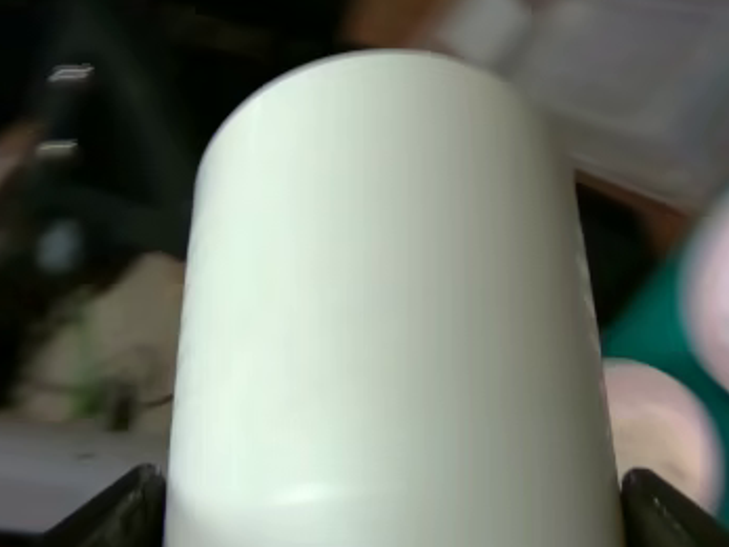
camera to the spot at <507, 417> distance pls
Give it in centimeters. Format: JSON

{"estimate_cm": 8.0}

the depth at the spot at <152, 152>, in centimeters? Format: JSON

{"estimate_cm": 15.3}

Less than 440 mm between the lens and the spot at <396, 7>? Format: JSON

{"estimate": false}

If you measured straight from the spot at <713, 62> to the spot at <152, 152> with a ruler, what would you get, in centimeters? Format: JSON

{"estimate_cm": 39.4}

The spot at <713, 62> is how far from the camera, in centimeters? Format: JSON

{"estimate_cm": 42.0}

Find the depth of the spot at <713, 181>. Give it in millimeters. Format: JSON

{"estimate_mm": 477}

